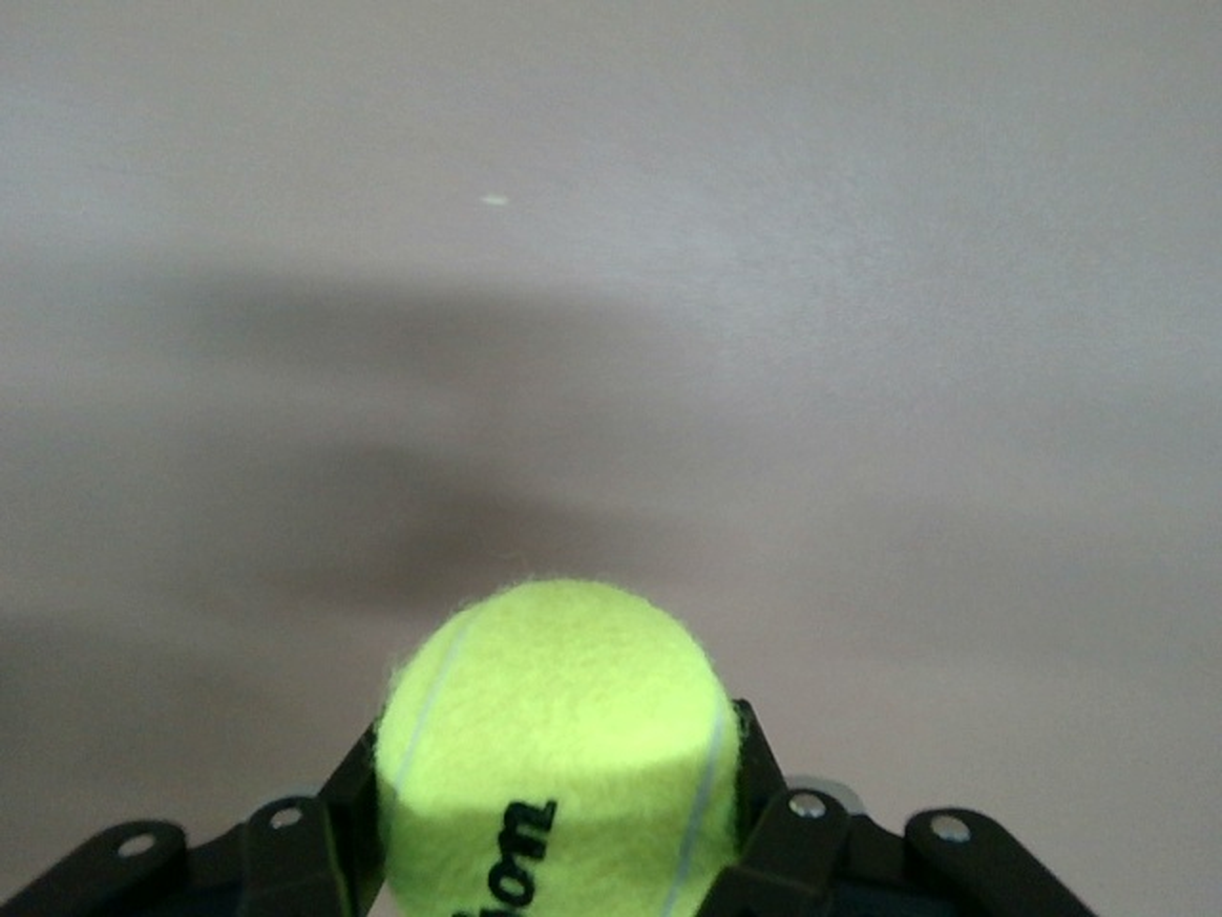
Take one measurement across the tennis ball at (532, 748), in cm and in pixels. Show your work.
Actual size ~ 6.1 cm
Endpoints: (377, 748), (737, 748)
Size in the image = 737 - 377 = 360 px
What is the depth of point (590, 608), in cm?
12.7
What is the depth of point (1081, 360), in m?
0.291
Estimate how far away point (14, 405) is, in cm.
27.7
